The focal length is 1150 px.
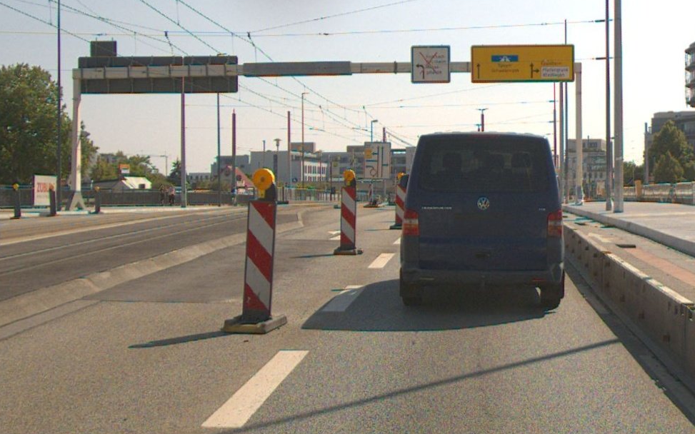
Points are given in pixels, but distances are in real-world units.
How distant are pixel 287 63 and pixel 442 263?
54.7 m

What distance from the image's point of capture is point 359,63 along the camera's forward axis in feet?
215

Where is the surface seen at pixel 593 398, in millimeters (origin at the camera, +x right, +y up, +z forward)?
(1684, -1188, 7817)

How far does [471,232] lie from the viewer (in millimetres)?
12253

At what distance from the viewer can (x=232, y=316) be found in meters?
12.3

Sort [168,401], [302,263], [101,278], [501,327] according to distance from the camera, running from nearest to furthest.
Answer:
[168,401]
[501,327]
[101,278]
[302,263]

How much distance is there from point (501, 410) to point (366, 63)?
58.7 metres

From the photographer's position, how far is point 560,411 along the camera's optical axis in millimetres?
7474

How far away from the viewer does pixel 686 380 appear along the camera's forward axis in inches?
331

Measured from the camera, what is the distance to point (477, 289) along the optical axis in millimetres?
12219

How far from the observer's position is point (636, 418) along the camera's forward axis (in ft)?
23.6

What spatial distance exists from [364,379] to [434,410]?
3.91ft

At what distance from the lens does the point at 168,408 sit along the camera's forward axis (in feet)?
25.1

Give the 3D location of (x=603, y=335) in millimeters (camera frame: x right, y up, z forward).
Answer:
(2387, -1069, 10671)

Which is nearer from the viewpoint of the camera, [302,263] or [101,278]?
[101,278]

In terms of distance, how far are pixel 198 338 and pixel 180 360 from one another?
1.28 meters

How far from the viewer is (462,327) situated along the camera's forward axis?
11.4 meters

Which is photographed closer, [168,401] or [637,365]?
[168,401]

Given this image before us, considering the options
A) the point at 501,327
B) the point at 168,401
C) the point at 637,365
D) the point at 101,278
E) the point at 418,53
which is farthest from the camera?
the point at 418,53

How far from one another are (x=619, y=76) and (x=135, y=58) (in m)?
33.8

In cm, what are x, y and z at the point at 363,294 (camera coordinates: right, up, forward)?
(21, -92, 1458)

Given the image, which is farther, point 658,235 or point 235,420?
point 658,235

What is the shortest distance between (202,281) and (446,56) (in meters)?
49.9
